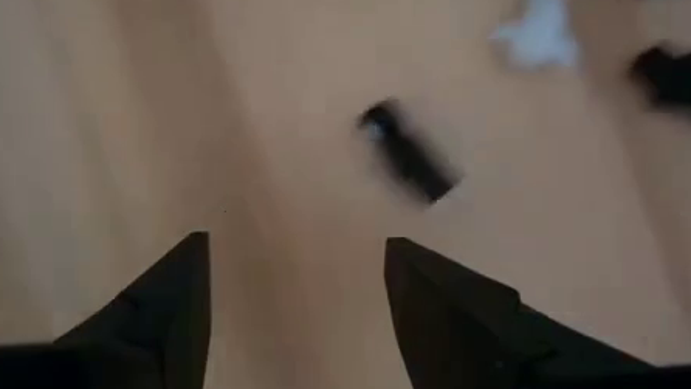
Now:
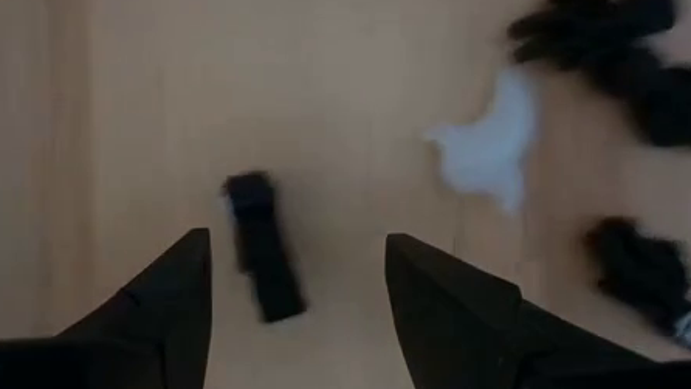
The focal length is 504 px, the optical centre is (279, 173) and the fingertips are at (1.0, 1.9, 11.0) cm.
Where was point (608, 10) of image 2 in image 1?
out of view
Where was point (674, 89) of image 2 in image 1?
out of view
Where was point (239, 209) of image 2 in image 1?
[384, 128]
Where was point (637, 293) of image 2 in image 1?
[684, 97]
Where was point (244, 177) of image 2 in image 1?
[373, 108]
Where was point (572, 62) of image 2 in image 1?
out of view
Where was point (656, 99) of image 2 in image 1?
out of view
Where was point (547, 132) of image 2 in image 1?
[576, 6]
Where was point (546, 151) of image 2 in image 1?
[579, 19]
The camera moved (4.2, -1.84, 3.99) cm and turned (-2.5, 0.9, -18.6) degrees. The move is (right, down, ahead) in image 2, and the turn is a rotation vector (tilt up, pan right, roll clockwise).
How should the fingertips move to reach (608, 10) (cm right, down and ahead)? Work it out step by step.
Same point in image 1: out of view, so can't triangulate
Depth ~ 11.1 cm
Right of the camera = (x - centre x) * depth / focal length = (608 - 279) * 11.1 / 504 = 7.2 cm
Down from the camera = (y - centre y) * depth / focal length = (10 - 173) * 11.1 / 504 = -3.6 cm
Offset = (right, down, depth) - fingertips = (7.2, -3.6, 11.1) - (1.0, 1.9, 11.0) = (6.2, -5.5, 0.1) cm
Between the fingers? no
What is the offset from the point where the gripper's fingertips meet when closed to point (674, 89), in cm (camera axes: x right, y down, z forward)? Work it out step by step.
Same point in image 1: out of view, so can't triangulate
Depth ~ 11.1 cm
Right of the camera = (x - centre x) * depth / focal length = (674 - 279) * 11.1 / 504 = 8.7 cm
Down from the camera = (y - centre y) * depth / focal length = (89 - 173) * 11.1 / 504 = -1.8 cm
Offset = (right, down, depth) - fingertips = (8.7, -1.8, 11.1) - (1.0, 1.9, 11.0) = (7.7, -3.7, 0.1) cm
Between the fingers? no
